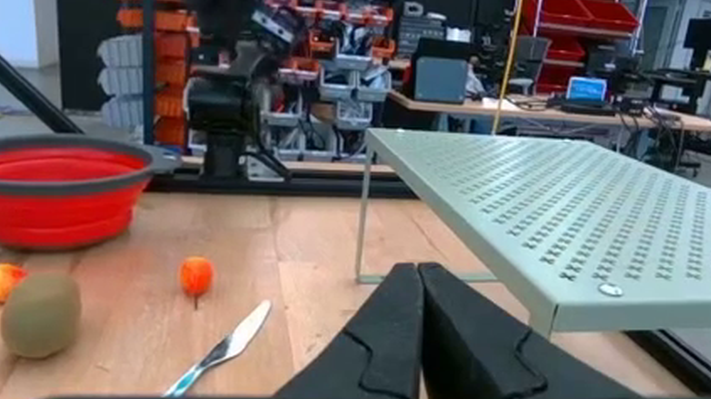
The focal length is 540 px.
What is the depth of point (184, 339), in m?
0.41
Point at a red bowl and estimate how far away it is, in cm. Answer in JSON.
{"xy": [49, 187], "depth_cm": 48.1}
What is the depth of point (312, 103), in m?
2.47
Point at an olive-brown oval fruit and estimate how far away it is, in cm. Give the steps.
Position in the image: (42, 308)
Edge pixels: (40, 273), (40, 357)
Size in the image = 357 − 273 = 84 px
Real size ≈ 5.9 cm
Distance from the camera = focal length × real size ÷ size in the image = 540 × 5.9 ÷ 84 = 37.9 cm
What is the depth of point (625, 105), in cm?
280.5
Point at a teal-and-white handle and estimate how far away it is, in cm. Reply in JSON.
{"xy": [184, 383], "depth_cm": 36.0}
